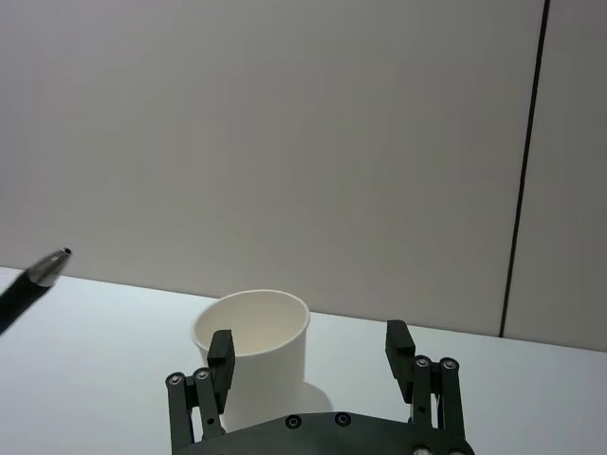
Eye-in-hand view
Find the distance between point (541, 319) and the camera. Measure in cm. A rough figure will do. ~40 centimetres
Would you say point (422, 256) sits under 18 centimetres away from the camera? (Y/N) N
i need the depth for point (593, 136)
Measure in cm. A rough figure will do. ~33 centimetres
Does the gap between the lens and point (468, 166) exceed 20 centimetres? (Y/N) Y
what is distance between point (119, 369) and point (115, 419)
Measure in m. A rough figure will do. ~0.07 metres
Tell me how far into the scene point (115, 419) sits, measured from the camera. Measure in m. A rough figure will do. ~0.34 metres
